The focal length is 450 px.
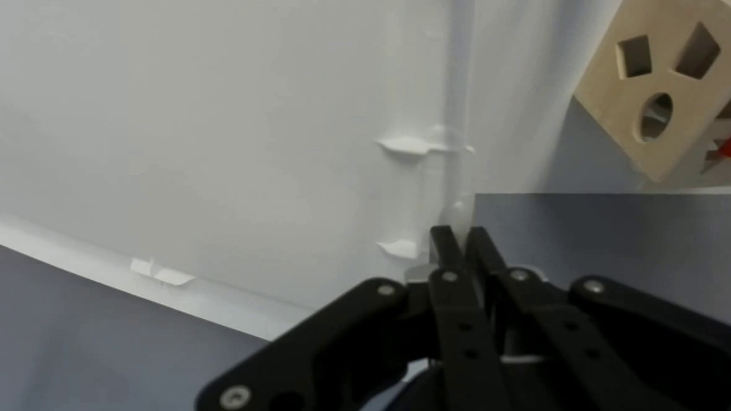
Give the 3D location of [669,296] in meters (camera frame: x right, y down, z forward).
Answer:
(0.351, 0.105, 0.514)

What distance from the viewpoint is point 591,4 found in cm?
39.8

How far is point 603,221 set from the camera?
58.0cm

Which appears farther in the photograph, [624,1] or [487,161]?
[487,161]

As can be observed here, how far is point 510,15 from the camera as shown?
39.0 centimetres

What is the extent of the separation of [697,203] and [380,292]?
0.709m

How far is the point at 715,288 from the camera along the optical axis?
0.537 metres

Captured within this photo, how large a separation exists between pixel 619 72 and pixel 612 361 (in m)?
0.418

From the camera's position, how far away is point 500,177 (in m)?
0.539

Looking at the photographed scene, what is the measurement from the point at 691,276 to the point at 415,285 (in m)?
0.567

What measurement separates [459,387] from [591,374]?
0.083 feet

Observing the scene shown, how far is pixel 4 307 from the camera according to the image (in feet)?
1.356

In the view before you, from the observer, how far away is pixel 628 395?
0.074 metres

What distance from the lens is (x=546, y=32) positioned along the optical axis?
0.410m

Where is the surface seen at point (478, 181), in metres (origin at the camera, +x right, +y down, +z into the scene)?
(0.134, -0.029, 0.534)

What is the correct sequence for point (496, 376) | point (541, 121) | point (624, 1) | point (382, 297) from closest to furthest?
point (496, 376), point (382, 297), point (624, 1), point (541, 121)

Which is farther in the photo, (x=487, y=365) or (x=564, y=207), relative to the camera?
(x=564, y=207)
